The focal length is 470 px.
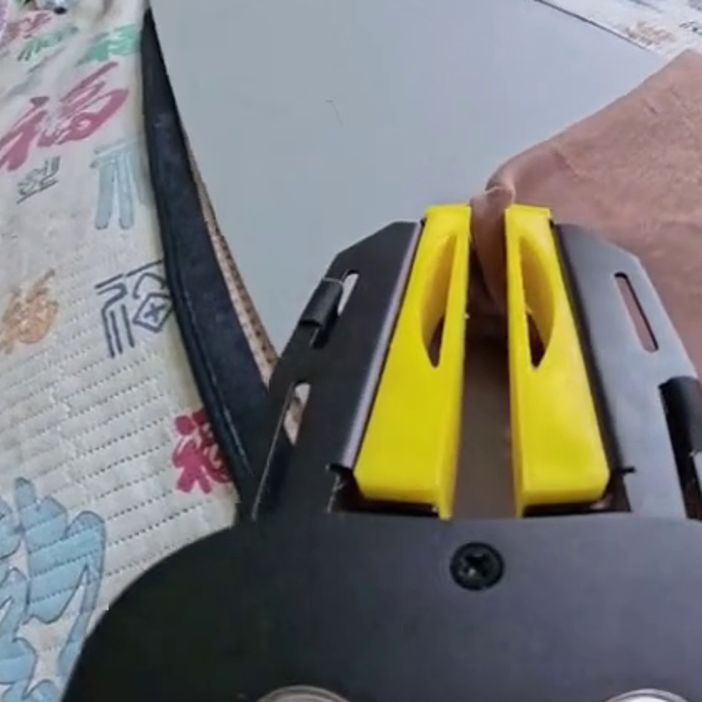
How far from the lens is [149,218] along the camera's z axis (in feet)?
1.378

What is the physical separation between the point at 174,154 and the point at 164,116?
0.318ft

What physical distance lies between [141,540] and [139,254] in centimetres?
23.0

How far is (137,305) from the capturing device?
14.43 inches

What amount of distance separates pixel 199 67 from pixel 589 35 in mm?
532

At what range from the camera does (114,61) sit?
68.6 cm

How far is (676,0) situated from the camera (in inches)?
20.42

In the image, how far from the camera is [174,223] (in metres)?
0.396

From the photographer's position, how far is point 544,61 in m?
0.423

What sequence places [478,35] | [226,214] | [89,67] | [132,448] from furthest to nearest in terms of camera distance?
[89,67] → [478,35] → [226,214] → [132,448]

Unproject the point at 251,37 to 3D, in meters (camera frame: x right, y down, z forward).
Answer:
(-0.170, -0.430, 0.580)

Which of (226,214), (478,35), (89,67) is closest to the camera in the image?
(226,214)

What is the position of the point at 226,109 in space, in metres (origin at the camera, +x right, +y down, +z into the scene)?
(-0.151, -0.252, 0.475)

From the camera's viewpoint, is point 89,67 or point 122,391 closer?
point 122,391

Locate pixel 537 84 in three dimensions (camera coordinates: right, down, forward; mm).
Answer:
(186, -270, 399)

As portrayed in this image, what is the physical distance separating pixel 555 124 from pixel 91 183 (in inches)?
19.53

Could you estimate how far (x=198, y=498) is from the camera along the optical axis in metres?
0.286

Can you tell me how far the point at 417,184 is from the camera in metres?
0.356

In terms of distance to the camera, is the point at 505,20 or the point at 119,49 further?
the point at 119,49

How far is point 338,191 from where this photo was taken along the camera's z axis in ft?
1.213

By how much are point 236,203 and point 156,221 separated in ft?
0.293

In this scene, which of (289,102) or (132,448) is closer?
(132,448)

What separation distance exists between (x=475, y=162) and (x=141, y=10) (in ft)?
3.190
